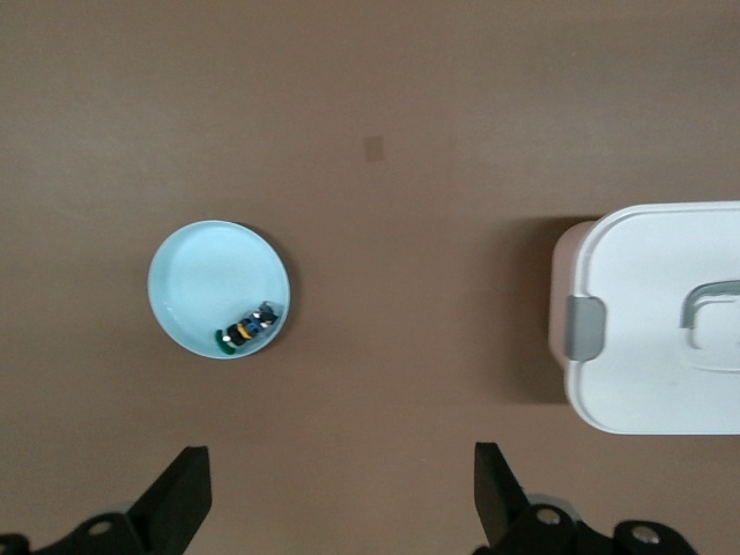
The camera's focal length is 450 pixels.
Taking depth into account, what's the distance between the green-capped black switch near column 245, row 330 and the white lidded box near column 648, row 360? About 45.6 cm, straight-line.
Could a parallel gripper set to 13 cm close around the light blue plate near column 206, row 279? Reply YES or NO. NO.
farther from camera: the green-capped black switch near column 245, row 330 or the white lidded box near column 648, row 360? the green-capped black switch
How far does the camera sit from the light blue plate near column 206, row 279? It's 59.6 cm away.
